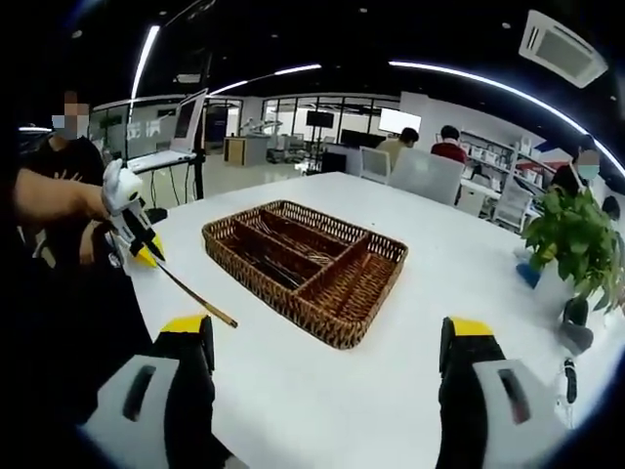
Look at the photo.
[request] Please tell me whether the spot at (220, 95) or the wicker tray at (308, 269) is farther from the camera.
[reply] The spot at (220, 95)
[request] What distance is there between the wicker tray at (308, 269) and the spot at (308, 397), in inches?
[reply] 8.1 in
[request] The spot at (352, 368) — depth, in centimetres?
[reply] 20.8 cm
